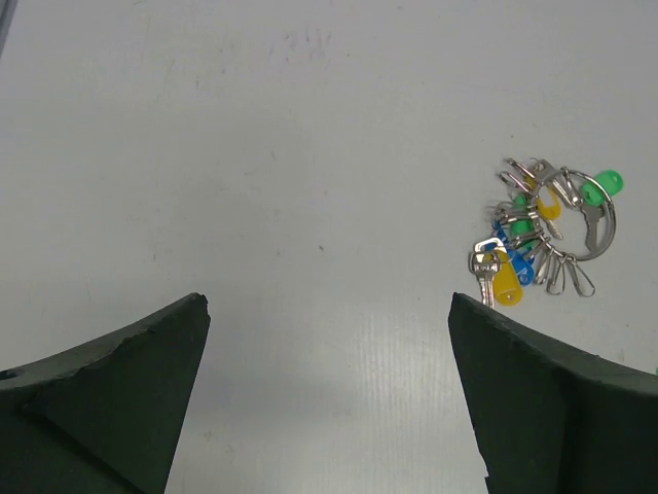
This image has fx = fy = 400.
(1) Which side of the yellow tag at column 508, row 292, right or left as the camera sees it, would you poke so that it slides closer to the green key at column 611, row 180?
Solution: Left
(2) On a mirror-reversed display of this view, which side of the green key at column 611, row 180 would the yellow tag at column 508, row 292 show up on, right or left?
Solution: Right
